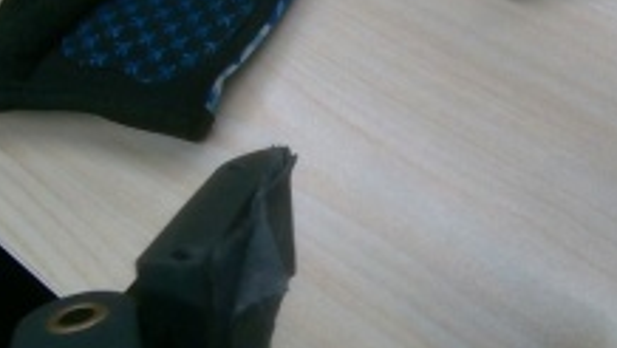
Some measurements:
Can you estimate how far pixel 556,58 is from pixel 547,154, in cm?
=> 2.9 centimetres
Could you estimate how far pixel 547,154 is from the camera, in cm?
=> 14.2 centimetres
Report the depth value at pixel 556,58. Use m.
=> 0.153 metres
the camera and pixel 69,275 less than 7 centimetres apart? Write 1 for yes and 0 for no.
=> 0
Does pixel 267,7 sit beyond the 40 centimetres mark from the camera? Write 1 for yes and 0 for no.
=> 0
